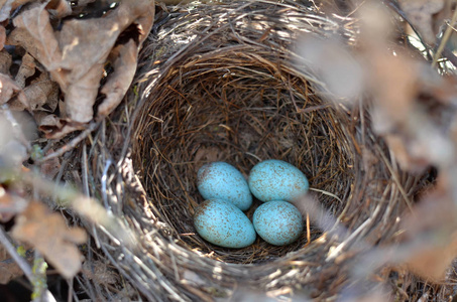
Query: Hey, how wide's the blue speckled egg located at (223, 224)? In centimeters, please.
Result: 1.9 cm wide.
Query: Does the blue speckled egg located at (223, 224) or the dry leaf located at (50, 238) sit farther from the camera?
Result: Looks like the blue speckled egg.
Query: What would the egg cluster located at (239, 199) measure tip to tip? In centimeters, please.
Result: I make the egg cluster located at (239, 199) about 5.2 cm.
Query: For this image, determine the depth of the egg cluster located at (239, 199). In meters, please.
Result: 0.308 m, roughly.
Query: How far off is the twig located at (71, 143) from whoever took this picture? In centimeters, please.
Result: 25.8 cm, roughly.
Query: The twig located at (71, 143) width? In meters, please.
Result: Probably around 0.003 m.
